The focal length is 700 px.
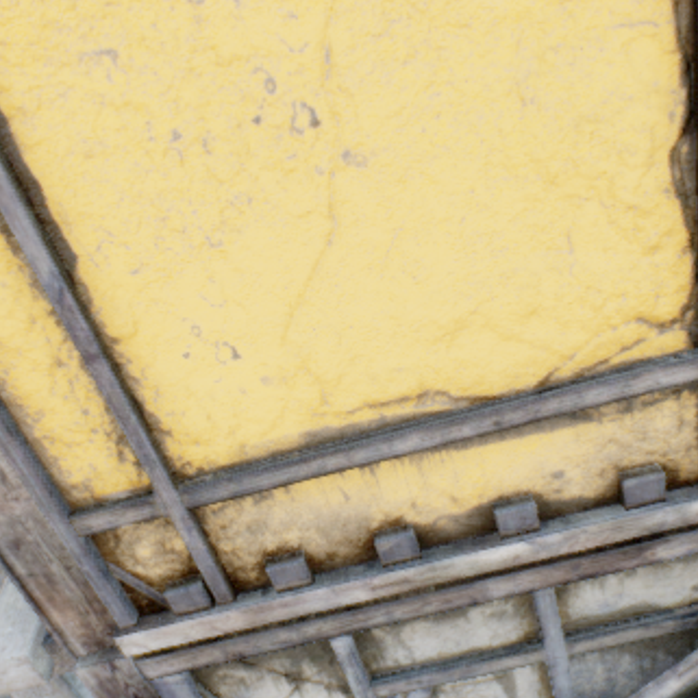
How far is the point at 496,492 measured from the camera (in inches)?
95.4

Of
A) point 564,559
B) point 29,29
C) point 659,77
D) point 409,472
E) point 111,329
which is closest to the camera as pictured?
point 29,29

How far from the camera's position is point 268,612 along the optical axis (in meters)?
2.58

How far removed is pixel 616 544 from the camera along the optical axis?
2.50 metres

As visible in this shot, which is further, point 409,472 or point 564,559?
point 564,559

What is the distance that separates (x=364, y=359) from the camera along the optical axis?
2.10 m

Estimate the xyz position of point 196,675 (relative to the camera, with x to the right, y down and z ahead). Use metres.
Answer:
(-0.60, 1.27, 2.78)

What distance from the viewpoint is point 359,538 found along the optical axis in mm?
2494

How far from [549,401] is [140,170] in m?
1.38

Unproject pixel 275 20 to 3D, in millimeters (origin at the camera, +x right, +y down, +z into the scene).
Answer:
(-175, -772, 1590)

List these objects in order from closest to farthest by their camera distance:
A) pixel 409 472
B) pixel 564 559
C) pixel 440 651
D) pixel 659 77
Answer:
1. pixel 659 77
2. pixel 409 472
3. pixel 564 559
4. pixel 440 651

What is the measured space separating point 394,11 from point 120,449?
1.52 metres

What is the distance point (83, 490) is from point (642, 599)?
6.82ft

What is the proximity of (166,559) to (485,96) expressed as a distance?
1858mm

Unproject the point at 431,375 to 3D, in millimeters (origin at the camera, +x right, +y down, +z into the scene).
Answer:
(250, 76, 2150)

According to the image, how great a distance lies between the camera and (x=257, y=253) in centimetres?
190

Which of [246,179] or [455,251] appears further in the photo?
[455,251]

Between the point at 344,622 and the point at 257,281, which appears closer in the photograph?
the point at 257,281

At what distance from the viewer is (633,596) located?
2704mm

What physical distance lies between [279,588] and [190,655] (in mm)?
460

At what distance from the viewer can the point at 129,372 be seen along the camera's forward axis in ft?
6.79

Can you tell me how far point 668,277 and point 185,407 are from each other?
4.87ft

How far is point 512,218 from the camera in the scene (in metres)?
1.90
